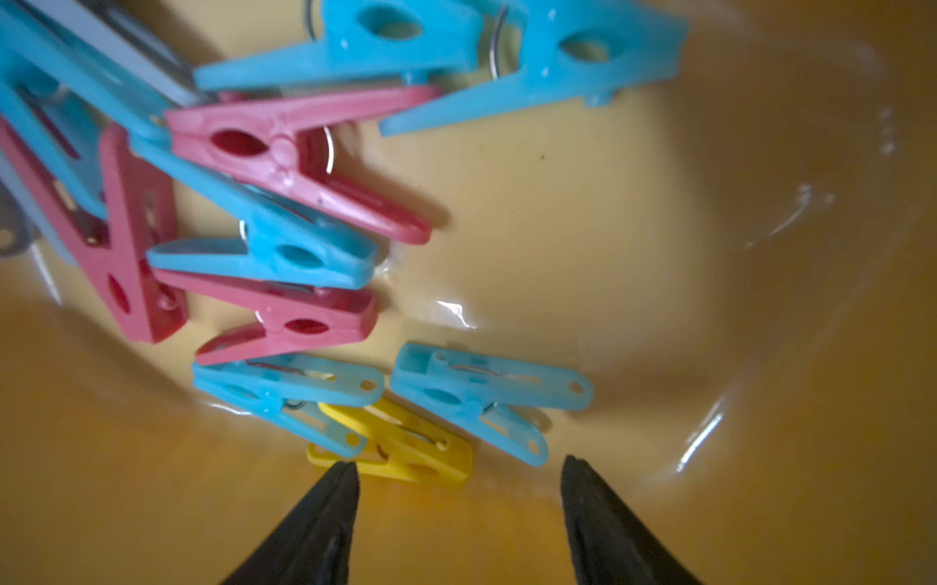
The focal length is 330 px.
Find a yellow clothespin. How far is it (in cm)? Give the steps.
Location: (411, 449)
Opposite edges: (387, 477), (398, 406)
Span in pixels = sqrt((398 - 387)^2 + (477 - 406)^2) = 72 px
True span: about 2.5 cm
Distance = focal length * true span / span in pixels = 330 * 2.5 / 72 = 11.5 cm
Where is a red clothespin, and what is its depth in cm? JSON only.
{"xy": [258, 141], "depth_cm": 7.2}
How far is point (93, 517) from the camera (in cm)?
9.7
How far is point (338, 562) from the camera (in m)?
0.084
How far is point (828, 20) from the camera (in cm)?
6.0
